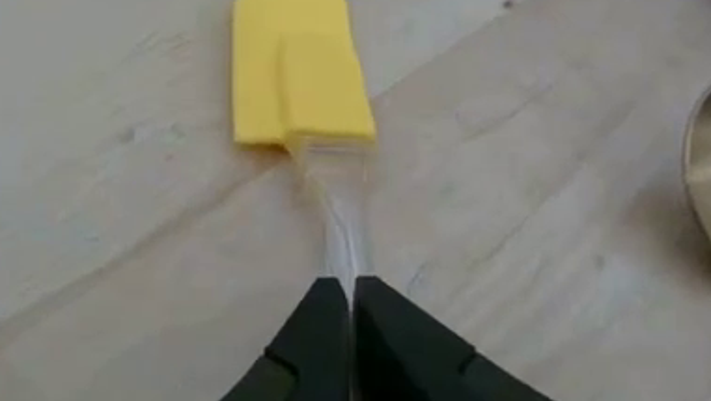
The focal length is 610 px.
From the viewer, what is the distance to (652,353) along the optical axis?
14.3 cm

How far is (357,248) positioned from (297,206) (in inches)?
0.68

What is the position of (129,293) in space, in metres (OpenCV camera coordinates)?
(-0.048, 0.020, 0.123)

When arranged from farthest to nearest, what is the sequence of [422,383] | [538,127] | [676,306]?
1. [538,127]
2. [676,306]
3. [422,383]

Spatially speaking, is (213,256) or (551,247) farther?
(551,247)

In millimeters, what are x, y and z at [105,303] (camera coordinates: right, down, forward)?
(-52, 21, 121)

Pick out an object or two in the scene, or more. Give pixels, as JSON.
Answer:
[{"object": "mini spatula", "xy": [299, 64]}]

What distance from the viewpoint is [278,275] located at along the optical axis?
13.1cm

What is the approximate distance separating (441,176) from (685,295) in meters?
0.07

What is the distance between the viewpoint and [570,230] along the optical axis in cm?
15.9

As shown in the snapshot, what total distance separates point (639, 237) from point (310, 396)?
0.12 m

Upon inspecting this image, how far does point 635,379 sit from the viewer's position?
0.453 ft

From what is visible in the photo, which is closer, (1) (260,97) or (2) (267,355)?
(2) (267,355)

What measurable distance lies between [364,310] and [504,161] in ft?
0.30

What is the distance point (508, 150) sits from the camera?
0.562 ft

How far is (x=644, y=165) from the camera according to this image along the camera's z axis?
17.9 centimetres

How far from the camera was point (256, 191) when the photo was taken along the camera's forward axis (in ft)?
0.47

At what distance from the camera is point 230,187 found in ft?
0.47
